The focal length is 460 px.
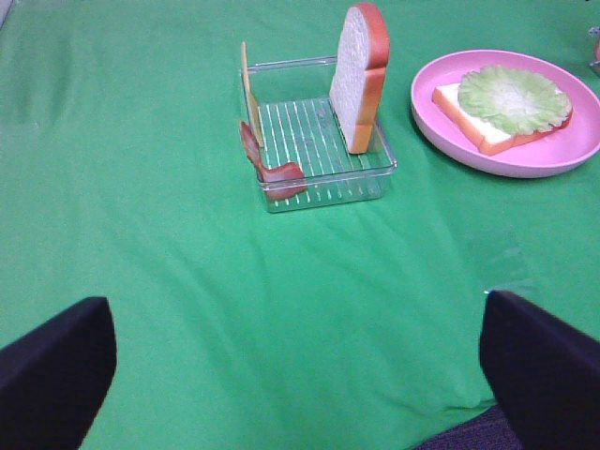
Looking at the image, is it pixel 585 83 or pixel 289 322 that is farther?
pixel 585 83

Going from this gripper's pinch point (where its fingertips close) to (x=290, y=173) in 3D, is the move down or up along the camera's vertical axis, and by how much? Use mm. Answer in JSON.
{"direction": "up", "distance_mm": 62}

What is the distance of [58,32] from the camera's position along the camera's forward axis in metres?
0.687

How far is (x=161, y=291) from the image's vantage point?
0.410 meters

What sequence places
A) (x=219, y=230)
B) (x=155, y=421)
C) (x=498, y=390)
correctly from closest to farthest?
(x=498, y=390) → (x=155, y=421) → (x=219, y=230)

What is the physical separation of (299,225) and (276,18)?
1.309ft

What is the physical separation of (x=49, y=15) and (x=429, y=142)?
606 mm

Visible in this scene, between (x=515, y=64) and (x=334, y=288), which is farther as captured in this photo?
(x=515, y=64)

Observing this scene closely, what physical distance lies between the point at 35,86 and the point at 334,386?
1.734ft

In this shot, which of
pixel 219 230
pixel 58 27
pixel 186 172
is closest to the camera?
pixel 219 230

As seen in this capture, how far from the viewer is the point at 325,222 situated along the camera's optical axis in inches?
18.00

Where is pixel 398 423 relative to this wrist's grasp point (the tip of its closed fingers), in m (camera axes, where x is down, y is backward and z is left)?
(0.128, -0.219, -0.073)

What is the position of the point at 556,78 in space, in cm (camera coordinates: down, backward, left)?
(-15.1, -56.0, -30.9)

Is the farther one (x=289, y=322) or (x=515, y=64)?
(x=515, y=64)

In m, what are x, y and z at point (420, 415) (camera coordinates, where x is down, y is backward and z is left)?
(0.155, -0.343, -0.090)

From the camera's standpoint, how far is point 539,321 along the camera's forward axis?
0.326 feet

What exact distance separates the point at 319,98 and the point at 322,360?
33.4 cm

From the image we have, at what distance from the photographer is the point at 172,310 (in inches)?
15.66

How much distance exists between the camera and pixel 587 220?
1.500ft

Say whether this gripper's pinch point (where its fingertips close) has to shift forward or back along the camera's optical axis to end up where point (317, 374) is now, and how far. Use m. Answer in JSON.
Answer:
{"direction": "forward", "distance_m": 0.242}

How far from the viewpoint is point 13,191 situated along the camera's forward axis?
48.6 cm

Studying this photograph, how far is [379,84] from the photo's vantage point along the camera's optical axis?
1.469 feet

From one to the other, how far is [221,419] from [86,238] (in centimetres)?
22.0

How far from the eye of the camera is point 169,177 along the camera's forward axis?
0.498m

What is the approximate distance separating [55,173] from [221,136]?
182 millimetres

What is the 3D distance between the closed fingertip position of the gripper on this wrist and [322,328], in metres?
0.276

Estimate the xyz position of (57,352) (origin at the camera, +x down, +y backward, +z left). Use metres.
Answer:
(0.030, -0.093, 0.048)
